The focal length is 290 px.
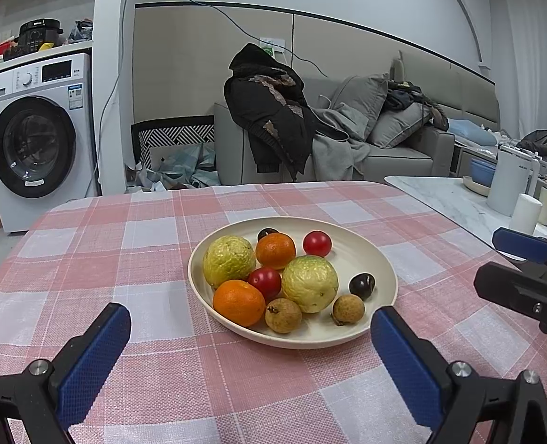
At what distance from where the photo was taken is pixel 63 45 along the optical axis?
0.95 meters

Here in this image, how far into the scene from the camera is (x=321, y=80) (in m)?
2.11

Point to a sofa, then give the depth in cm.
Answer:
(395, 164), 163.2 cm

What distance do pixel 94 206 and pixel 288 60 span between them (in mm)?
2182

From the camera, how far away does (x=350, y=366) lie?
0.734 ft

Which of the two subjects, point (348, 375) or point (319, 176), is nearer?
point (348, 375)

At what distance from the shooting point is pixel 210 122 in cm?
212.2

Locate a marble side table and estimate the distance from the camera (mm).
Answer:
[446, 200], 995 mm

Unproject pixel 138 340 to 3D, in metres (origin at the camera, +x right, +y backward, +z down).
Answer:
(-0.121, -0.227, 0.109)

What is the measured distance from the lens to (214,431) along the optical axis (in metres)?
0.16

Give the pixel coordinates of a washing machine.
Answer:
(37,149)

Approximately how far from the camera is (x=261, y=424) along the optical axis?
0.558 feet

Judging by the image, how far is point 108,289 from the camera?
28.2 cm

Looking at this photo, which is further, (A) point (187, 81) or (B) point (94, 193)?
(A) point (187, 81)

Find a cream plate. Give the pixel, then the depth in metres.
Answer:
[380,271], 0.330 metres

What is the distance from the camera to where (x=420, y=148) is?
1.87 m

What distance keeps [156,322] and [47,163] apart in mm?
1396

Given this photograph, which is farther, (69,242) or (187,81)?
(187,81)

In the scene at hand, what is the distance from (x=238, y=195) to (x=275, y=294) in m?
0.31

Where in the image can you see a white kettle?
(510,179)

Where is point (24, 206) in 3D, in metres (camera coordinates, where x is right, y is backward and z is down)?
(-1.320, -1.119, -0.084)

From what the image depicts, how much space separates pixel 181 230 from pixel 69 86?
108.1 centimetres
